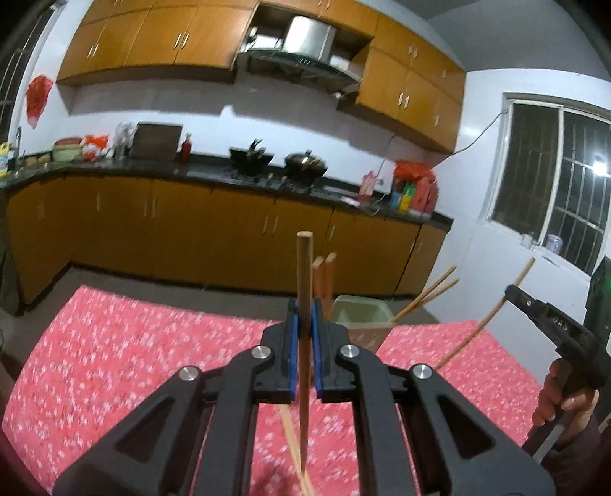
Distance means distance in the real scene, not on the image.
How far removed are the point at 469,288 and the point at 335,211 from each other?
1.278m

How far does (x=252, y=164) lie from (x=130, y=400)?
4.667 feet

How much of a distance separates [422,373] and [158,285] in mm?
1661

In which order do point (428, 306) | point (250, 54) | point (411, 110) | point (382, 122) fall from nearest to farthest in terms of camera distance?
1. point (250, 54)
2. point (411, 110)
3. point (382, 122)
4. point (428, 306)

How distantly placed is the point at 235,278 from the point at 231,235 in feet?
0.990

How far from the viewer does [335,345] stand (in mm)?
85

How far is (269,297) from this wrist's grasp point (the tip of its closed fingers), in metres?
1.539

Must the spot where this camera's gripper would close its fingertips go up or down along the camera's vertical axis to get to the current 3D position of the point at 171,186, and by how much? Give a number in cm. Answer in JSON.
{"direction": "up", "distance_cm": 38.9}

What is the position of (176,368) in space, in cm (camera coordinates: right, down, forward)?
(-20.1, 18.8, 29.6)

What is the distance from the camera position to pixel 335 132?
1.811 metres

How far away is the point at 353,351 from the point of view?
0.078m

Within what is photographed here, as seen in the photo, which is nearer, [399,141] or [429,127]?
[429,127]

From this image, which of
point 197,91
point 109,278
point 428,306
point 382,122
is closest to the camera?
point 109,278

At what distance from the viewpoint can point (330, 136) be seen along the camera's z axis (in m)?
1.814

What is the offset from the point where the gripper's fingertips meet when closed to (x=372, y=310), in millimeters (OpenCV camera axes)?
(112, 65, 235)

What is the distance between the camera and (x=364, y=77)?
4.360 feet

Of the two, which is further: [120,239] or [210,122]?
[210,122]

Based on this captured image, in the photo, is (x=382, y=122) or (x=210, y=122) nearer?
(x=210, y=122)

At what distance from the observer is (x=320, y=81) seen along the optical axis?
4.634 ft

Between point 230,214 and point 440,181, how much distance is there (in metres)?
1.924

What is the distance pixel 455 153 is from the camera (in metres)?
1.754

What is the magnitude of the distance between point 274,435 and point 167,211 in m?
1.307

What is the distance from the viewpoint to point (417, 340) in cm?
52.4

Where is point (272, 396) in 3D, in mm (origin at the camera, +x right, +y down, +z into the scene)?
(-10, 47, 64)

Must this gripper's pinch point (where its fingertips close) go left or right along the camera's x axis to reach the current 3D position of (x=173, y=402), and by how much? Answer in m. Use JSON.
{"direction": "left", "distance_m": 0.040}

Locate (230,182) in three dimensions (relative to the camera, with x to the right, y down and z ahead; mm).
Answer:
(-417, -374, 1239)

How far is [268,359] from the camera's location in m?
0.074
